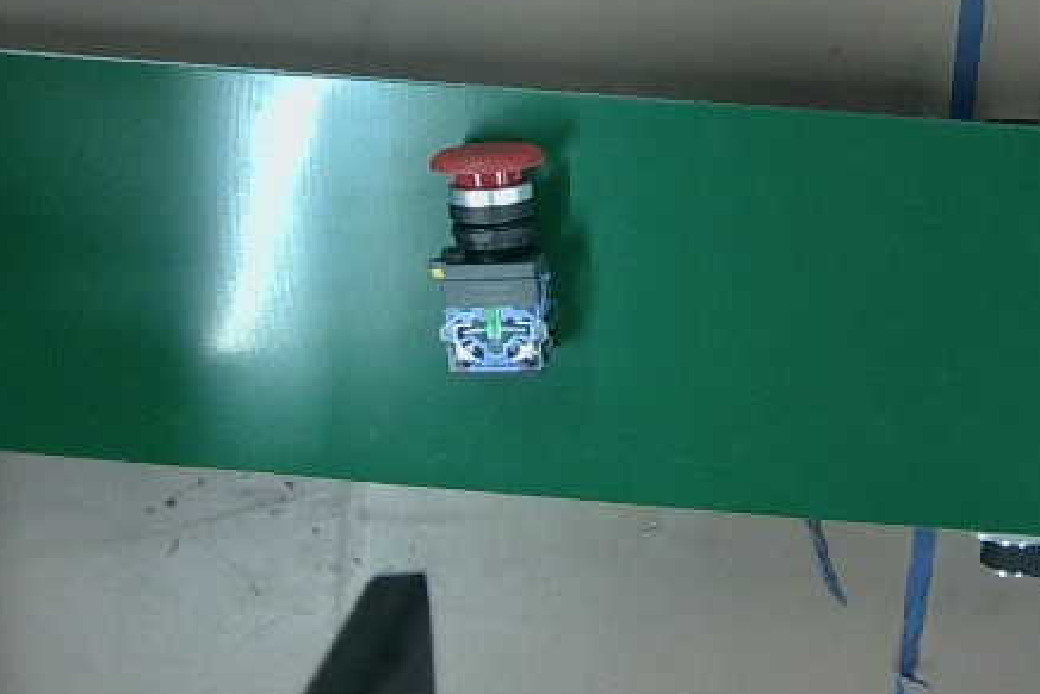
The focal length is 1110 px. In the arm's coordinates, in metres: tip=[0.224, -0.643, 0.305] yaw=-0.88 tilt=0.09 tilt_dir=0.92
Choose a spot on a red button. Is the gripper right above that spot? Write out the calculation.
Red button: at (475, 165)
Going straight down, the gripper lands at: (730, 339)
Gap right in the image ≈ -0.086 m
Gap up in the image ≈ 0.065 m
Image right, in the arm's axes = (cos(yaw), sin(yaw)) = (cos(-0.88), sin(-0.88)) = (0.637, -0.771)
Image up, in the arm's axes = (-sin(yaw), cos(yaw)) = (0.771, 0.637)
Move = gap right * image right + gap up * image up = -0.086 * (0.637, -0.771) + 0.065 * (0.771, 0.637) = (-0.005, 0.108) m
Target = tip + move = (0.224, -0.643) + (-0.005, 0.108) = (0.219, -0.535) m
Distance to move = sqrt((-0.005)^2 + 0.108^2) = 0.108 m
Lined up (within 0.02 m)? 0.108 >= 0.02, so no
